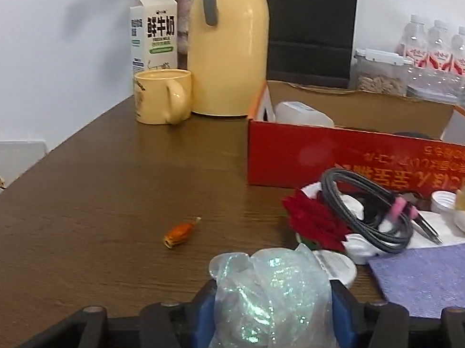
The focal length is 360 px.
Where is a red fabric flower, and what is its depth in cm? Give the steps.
Position in the image: (317, 221)
Opposite edges: (282, 202), (345, 239)
Apparent size = √((345 - 282)² + (239 - 202)²) = 73 px
Physical size ≈ 5.5 cm
Depth = focal length · physical size / apparent size = 360 · 5.5 / 73 = 27.1 cm
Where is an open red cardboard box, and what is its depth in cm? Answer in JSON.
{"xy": [374, 161], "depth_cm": 34.4}
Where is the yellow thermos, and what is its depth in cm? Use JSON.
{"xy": [231, 36], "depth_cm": 51.2}
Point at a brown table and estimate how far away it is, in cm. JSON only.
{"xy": [65, 225], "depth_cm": 28.1}
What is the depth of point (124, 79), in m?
0.78
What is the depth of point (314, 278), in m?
0.14
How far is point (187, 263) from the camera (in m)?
0.26
